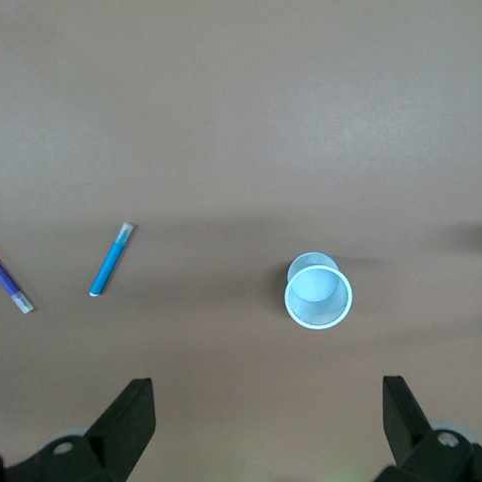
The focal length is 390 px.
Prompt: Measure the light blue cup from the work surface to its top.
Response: Roughly 9.9 cm

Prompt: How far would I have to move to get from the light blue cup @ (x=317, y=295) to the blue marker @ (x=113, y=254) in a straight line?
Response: Roughly 32.3 cm

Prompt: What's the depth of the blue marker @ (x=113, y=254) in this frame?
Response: Roughly 59.9 cm

